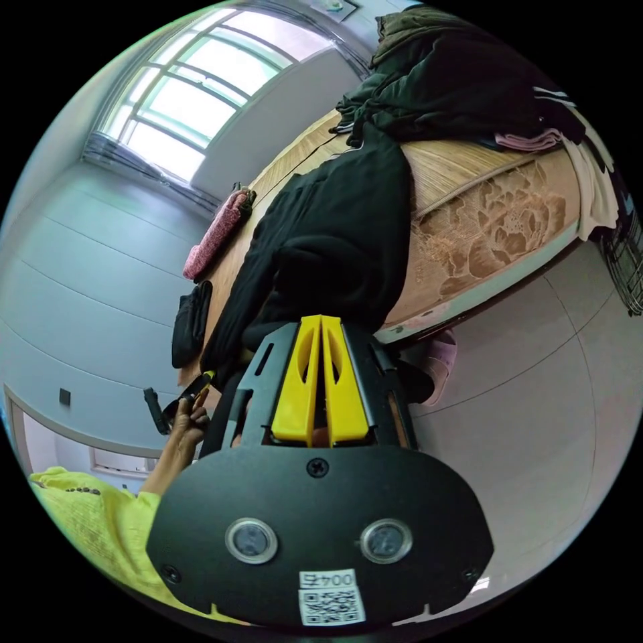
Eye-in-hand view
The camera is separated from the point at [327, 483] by 4.1cm.
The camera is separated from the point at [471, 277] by 23.8cm.
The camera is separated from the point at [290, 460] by 4.6cm.
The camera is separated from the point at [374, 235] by 23.7cm.
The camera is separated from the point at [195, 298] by 74.0cm.
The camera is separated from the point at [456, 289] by 26.0cm.
